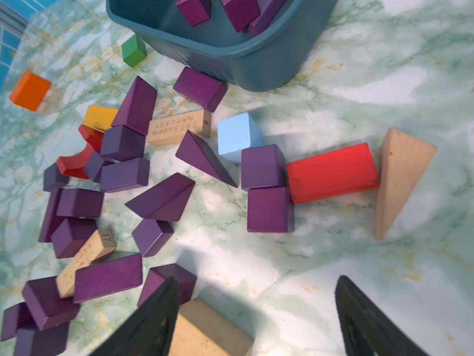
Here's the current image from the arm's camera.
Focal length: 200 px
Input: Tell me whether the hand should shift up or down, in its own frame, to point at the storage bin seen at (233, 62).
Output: up
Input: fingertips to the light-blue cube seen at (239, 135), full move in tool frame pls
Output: left 11 millimeters, up 41 millimeters, forward 97 millimeters
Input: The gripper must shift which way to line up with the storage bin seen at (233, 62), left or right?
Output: left
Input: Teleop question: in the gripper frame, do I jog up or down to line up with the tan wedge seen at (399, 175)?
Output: up
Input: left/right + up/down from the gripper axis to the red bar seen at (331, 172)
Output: right 58 millimeters, up 24 millimeters
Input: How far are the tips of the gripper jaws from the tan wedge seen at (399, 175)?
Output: 103 millimeters
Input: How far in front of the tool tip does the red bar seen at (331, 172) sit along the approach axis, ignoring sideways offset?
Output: 69 millimeters
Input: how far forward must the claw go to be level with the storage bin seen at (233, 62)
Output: 109 millimeters
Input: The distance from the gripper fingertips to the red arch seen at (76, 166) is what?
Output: 277 millimeters
